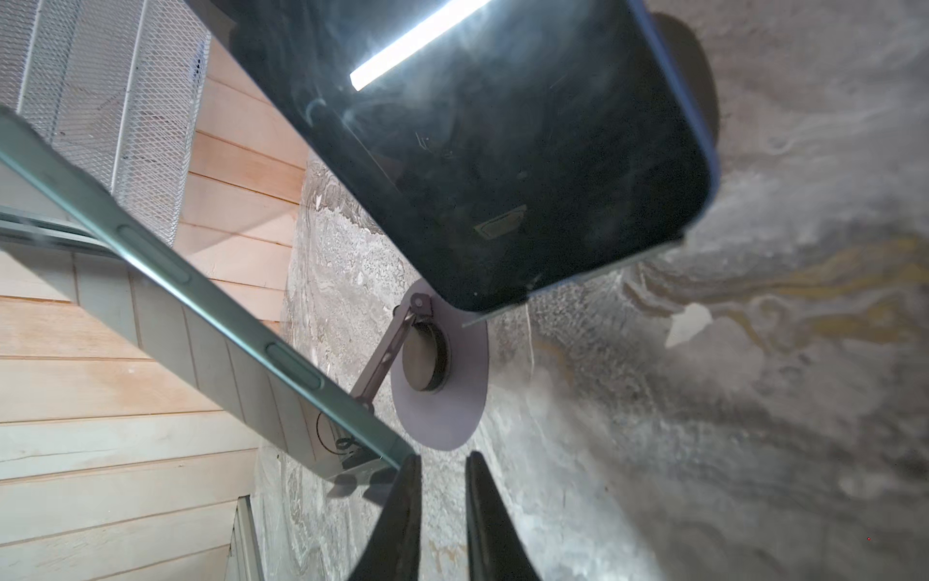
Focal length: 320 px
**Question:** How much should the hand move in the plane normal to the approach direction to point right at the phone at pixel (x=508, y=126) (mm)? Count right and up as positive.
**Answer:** (14, 85)

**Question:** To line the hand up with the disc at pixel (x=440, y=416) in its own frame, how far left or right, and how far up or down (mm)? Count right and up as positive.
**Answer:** (1, -37)

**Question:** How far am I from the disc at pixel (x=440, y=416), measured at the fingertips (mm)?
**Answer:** 65

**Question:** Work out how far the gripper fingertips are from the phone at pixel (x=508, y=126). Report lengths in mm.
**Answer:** 86

